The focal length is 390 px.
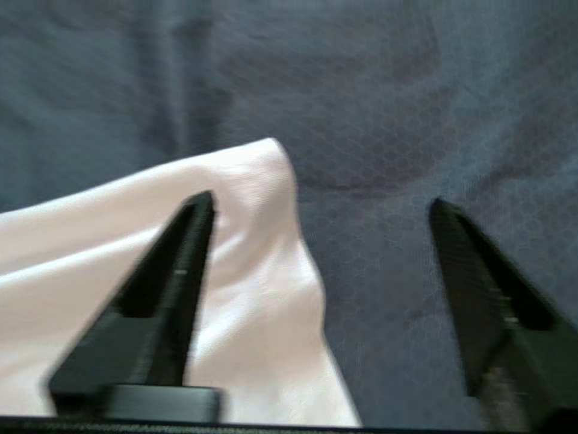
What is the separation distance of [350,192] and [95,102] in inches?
6.08

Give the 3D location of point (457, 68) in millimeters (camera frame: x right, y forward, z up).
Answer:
(94, 214, 83)

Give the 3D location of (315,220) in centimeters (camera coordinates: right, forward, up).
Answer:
(1.4, 20.5, -0.2)

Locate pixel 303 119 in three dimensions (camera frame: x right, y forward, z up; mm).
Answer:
(8, 214, 53)

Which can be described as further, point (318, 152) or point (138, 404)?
point (318, 152)

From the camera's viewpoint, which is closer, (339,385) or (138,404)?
(138,404)

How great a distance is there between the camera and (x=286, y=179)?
190 millimetres

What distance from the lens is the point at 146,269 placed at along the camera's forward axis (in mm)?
86

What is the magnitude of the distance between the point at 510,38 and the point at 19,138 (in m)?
0.281

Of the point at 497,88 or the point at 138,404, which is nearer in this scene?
the point at 138,404

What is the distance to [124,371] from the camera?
0.064 metres

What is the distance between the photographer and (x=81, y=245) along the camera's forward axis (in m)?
0.191

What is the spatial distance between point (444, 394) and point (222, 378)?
0.099 m

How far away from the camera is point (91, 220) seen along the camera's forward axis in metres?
0.191

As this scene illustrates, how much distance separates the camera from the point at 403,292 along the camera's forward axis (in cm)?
19.0

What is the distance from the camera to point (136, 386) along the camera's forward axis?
0.198 feet

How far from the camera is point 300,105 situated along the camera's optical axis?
0.215 metres

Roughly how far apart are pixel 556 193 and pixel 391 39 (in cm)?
12.0

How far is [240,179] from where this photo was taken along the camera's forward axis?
0.186m

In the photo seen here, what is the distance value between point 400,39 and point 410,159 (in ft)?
0.230

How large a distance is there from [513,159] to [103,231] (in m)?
0.214
